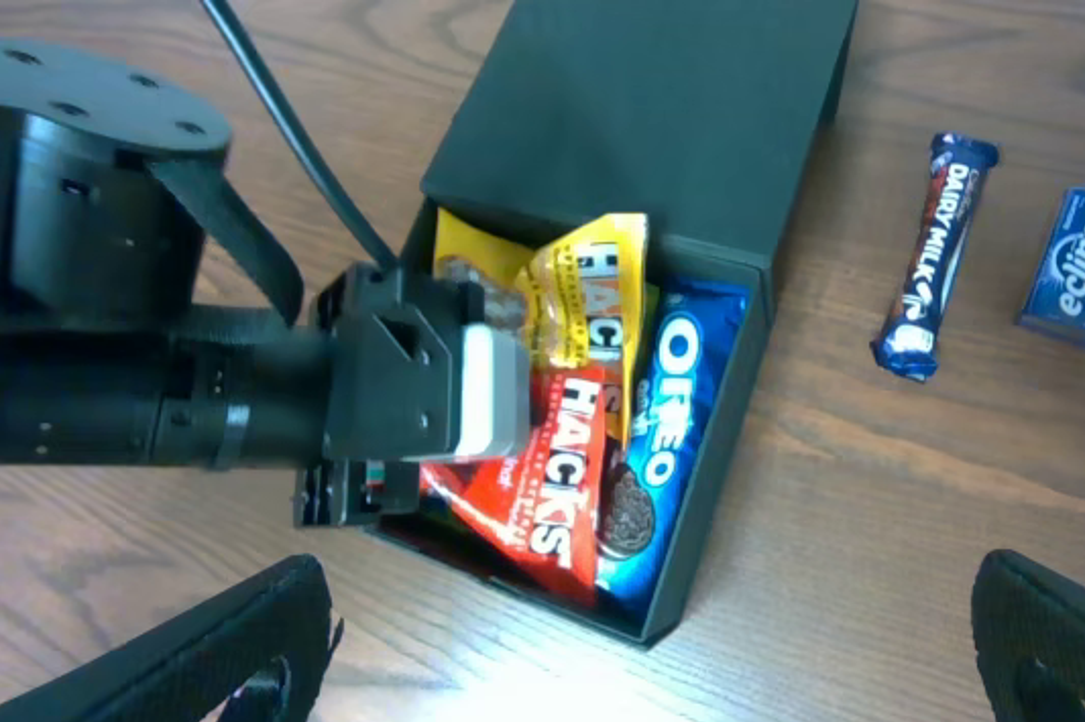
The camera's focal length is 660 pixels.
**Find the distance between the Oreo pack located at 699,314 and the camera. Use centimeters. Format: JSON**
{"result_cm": 33.8}

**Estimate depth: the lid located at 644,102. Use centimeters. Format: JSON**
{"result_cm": 35.4}

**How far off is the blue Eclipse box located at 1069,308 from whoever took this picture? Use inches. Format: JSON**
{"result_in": 13.1}

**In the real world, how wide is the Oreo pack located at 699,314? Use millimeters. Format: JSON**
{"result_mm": 34}

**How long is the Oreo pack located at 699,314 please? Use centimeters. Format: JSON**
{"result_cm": 16.4}

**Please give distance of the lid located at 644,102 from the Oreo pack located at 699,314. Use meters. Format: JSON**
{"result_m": 0.119}

